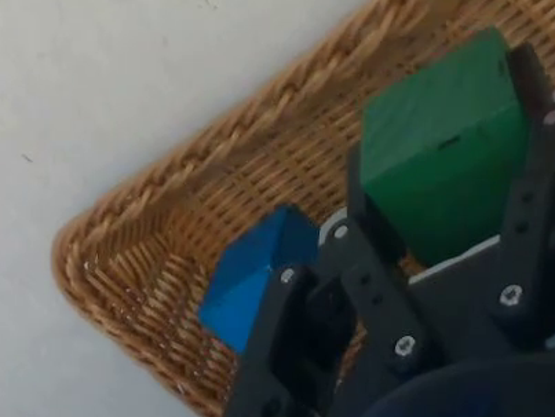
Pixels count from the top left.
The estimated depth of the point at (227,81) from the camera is 384 mm.
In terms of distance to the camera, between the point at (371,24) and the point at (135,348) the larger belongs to the point at (135,348).
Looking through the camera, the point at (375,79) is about 358 mm away.
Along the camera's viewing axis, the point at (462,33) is 341 mm out.
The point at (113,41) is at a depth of 382 mm.
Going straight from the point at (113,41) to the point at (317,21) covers 91 mm.
